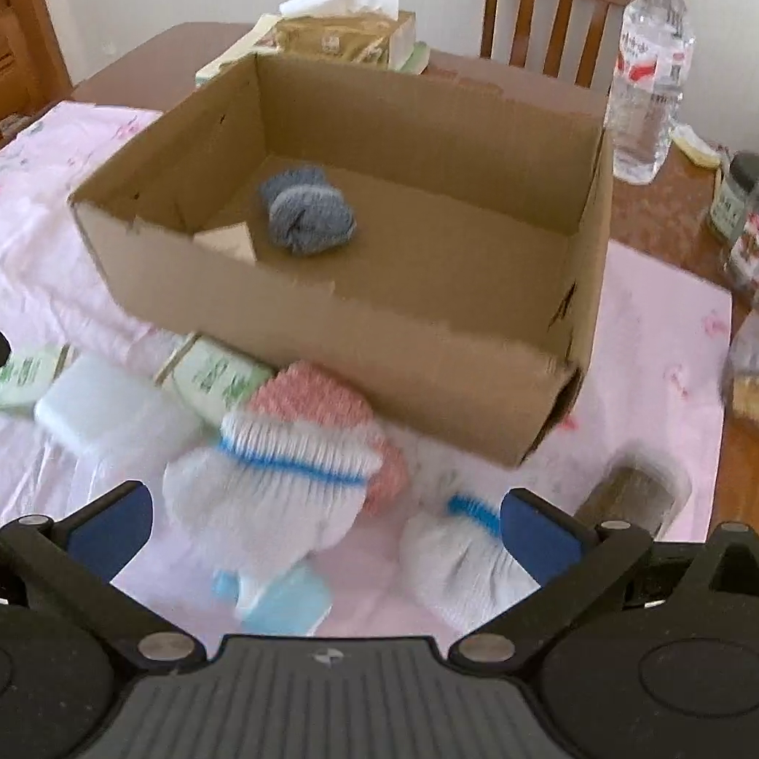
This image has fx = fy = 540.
To hold on to the white bottle seen at [656, 50] for as long as possible while panning, which way should the camera go, left or right?

right

If someone viewed this photo upside down, would the grey sock seen at [312, 218] look lower than the white bottle seen at [656, 50] to them?

no

If the wrist camera were rolled a full turn about its viewing axis before the shot, which side of the grey sock seen at [312, 218] would the white bottle seen at [656, 50] appear on, right or left?

right

